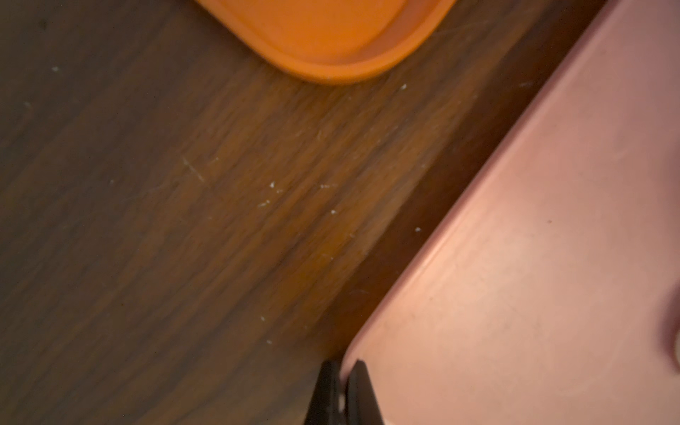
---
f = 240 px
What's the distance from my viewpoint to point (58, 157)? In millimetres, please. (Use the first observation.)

74

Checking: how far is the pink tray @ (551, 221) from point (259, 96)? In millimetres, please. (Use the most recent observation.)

111

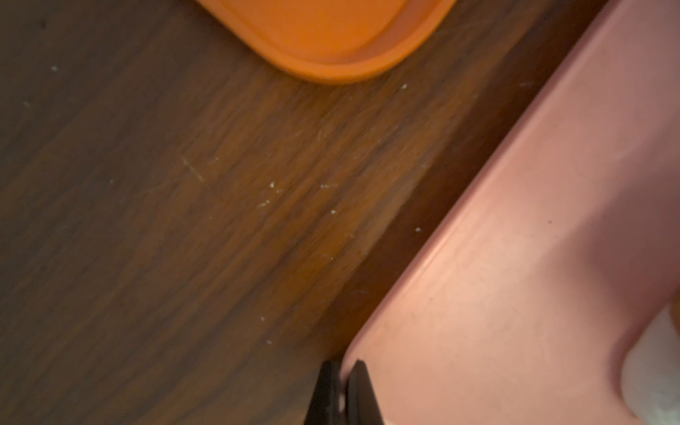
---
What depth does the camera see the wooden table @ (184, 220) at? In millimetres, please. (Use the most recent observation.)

79

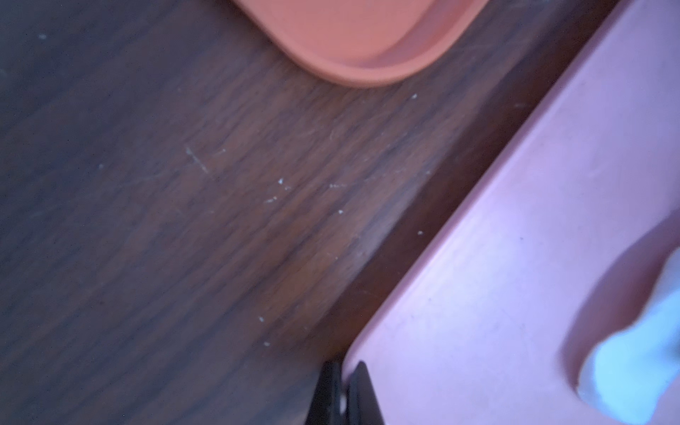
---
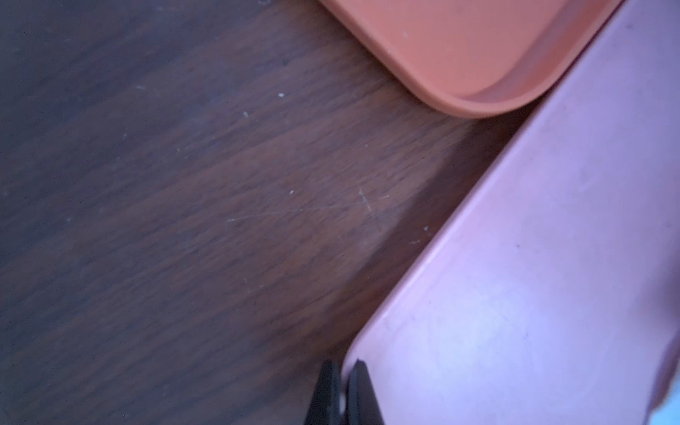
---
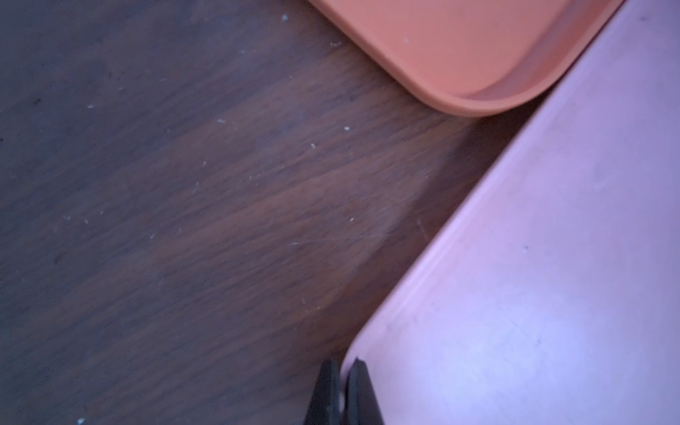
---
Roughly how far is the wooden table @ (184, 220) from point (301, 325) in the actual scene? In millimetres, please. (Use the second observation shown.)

53

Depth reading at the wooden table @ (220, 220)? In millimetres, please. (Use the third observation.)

78

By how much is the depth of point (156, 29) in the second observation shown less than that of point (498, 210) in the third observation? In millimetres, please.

24

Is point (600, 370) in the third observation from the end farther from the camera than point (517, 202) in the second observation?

yes

